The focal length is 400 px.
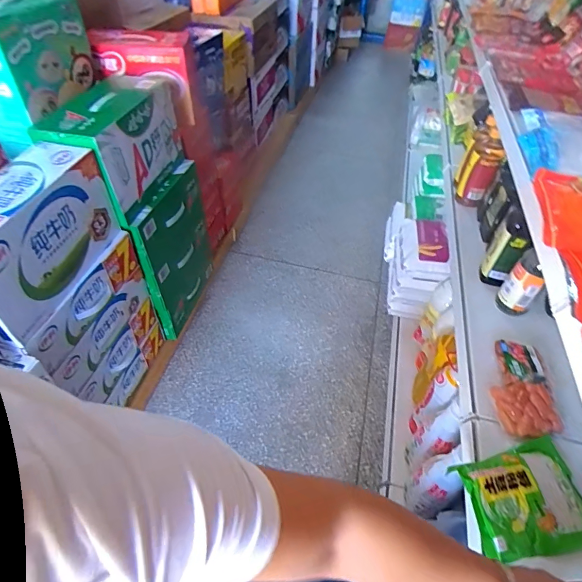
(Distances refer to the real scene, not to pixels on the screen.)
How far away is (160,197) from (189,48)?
1.745 feet

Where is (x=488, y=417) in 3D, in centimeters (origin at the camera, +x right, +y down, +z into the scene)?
(33.6, 21.6, 67.3)

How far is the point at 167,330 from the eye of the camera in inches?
49.49

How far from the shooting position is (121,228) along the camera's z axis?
3.121 feet

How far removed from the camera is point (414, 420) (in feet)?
3.331

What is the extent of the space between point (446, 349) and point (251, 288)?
846 mm

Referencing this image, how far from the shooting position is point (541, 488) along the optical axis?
57.5 cm

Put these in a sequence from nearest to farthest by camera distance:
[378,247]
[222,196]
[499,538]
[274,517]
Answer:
[274,517]
[499,538]
[222,196]
[378,247]

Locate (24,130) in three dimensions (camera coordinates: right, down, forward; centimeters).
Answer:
(-58.3, -35.2, 86.6)

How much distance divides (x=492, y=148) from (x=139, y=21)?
4.756 ft

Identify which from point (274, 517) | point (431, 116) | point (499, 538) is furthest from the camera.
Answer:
point (431, 116)

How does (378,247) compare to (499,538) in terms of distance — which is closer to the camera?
(499,538)

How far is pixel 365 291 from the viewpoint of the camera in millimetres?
1570

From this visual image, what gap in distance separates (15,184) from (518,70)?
3.798 ft

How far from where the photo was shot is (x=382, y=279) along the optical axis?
159.8 cm

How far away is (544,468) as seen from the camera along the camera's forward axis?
1.945 ft

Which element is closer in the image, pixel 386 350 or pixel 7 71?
pixel 7 71

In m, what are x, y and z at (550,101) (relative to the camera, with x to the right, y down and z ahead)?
(0.571, -0.418, 0.872)

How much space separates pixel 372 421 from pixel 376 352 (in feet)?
0.809

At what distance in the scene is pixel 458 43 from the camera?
2.024 meters

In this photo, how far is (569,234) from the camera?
0.512 metres

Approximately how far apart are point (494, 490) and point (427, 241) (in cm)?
76.7
